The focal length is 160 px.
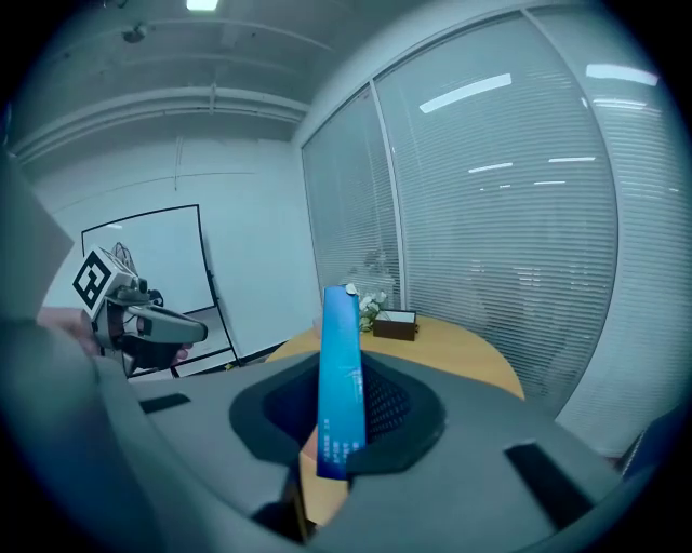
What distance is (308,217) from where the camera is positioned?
191.5cm

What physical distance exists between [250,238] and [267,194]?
586 millimetres

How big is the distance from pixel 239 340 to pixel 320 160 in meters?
2.229

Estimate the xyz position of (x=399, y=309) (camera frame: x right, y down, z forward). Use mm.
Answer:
(386, 264, 1112)

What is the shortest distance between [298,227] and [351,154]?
116.4 centimetres

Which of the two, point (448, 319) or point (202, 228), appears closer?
point (448, 319)

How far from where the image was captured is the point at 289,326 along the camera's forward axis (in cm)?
201.8

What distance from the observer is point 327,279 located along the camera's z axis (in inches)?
72.26

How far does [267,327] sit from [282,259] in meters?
0.868

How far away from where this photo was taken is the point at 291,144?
6.290 feet

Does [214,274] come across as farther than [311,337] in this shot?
Yes

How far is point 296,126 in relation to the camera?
1.727m

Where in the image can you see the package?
(341, 379)

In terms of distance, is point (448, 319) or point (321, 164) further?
point (321, 164)

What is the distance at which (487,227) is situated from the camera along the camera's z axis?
2.050 feet

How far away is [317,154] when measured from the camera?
5.065 ft

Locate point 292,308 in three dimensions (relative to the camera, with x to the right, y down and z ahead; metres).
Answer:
(-0.676, 0.469, 2.037)

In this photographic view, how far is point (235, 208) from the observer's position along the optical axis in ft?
5.257
